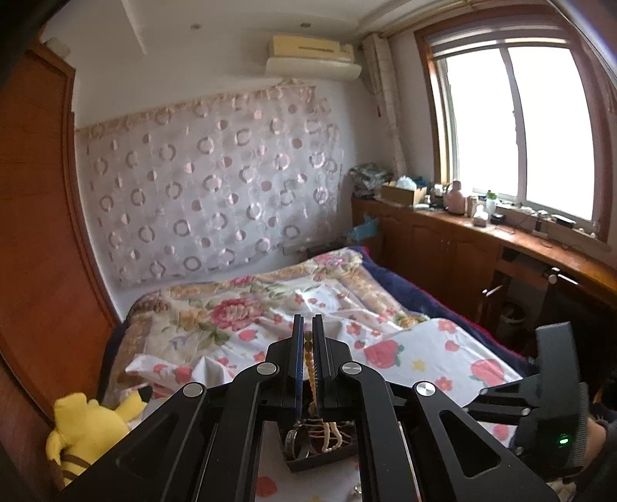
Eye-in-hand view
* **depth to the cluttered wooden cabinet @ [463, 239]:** 1.23 m.
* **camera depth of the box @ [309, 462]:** 0.22 m.
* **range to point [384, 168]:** 2.12 m.
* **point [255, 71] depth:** 1.50 m.
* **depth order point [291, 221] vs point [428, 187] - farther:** Point [291, 221].
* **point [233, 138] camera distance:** 1.67 m.
